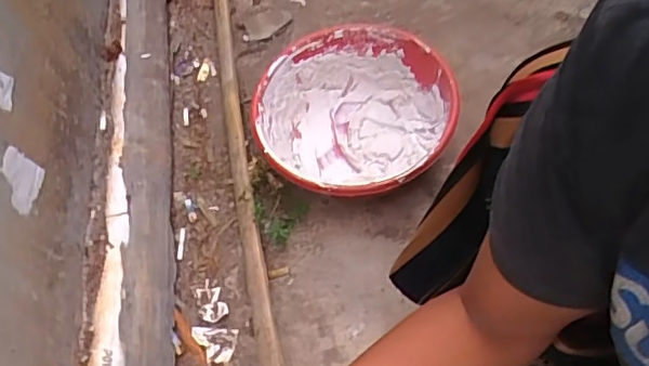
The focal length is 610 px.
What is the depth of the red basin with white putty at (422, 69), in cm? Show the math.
Edges: (250, 110), (460, 110)
True size ≈ 28.2 cm
Size in the image = 460 - 250 = 210 px
Distance = focal length × true size / size in the image = 610 × 28.2 / 210 = 81.9 cm
